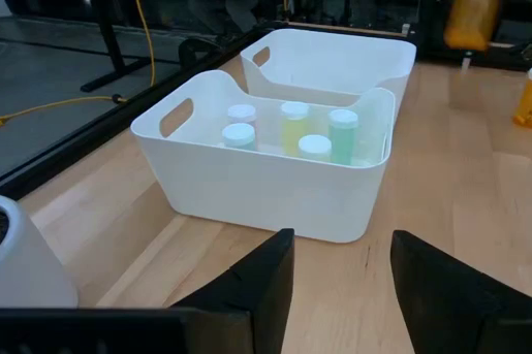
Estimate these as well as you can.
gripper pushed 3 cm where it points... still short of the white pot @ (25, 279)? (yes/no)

yes

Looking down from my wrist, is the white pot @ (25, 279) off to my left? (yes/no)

yes

